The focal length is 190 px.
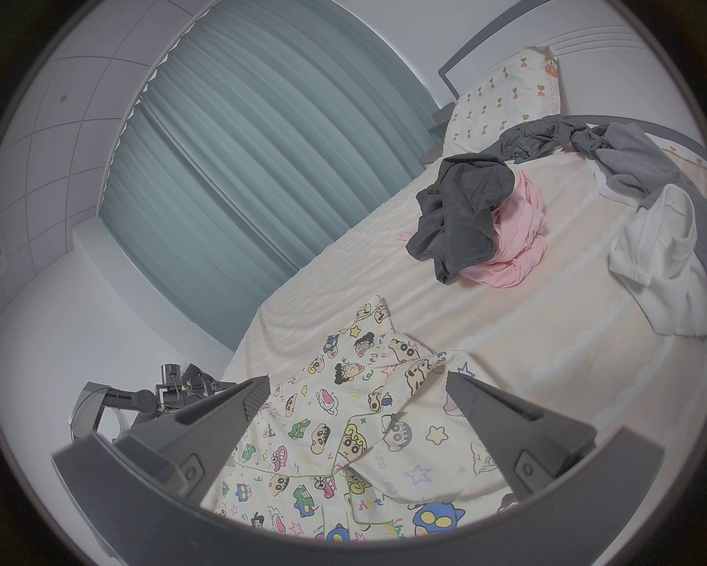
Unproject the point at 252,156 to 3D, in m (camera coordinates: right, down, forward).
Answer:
(-0.746, -0.935, 1.146)

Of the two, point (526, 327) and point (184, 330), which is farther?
point (184, 330)

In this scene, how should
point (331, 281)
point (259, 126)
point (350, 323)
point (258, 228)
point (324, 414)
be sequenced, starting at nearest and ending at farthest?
point (324, 414)
point (350, 323)
point (331, 281)
point (259, 126)
point (258, 228)

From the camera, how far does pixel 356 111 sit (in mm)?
1029

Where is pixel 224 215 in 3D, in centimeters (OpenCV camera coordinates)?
(-107.5, -56.8, 135.5)

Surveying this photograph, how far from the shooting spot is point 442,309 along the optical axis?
28.5 centimetres

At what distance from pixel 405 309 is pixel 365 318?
8.5 cm

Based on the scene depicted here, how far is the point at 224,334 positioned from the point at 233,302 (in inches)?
23.33

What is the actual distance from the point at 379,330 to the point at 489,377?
0.209m

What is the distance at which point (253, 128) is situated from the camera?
104.0 centimetres

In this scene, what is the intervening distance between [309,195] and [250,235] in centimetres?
61.8

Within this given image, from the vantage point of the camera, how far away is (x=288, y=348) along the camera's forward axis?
22.02 inches

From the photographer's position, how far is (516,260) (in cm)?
21.5

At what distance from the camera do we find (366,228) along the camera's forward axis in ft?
2.980

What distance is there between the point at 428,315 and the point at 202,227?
190.4 centimetres

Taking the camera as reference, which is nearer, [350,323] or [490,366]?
[490,366]

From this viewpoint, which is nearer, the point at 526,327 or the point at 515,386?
the point at 515,386

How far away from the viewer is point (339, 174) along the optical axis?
49.61 inches

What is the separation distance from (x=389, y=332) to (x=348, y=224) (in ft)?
4.179

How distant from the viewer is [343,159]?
1.203 metres

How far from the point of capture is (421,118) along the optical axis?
42.75 inches

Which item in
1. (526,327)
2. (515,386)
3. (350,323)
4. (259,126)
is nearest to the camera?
(515,386)

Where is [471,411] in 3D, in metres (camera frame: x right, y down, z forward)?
(0.052, 0.056, 0.066)
